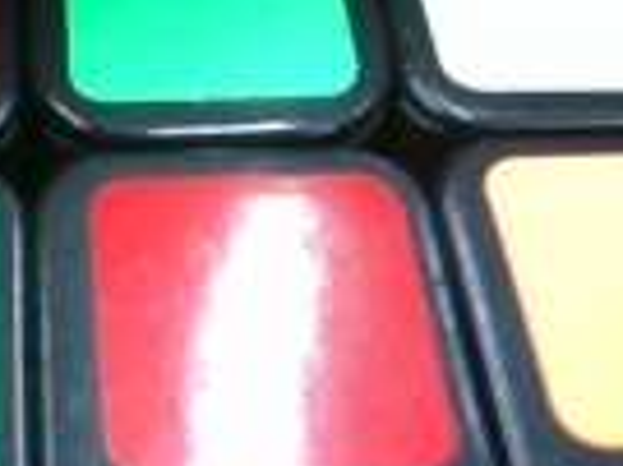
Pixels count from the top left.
Depth reading at point (565, 380), in mm? Just the number.
70
how far apart point (343, 233) and the black puzzle cube @ (233, 251)
Use mm. Just the number.
8
Estimate the camera's range to point (343, 233). Use mm. Just the number.
72
Camera-to-black puzzle cube @ (233, 251) range, in mm? Just the number.
70
What depth would a depth sensor at the camera report for point (389, 426), in mm? Just the number.
68
How far does point (546, 140) lie from the point of view of this shot, in mm? Just the number.
78
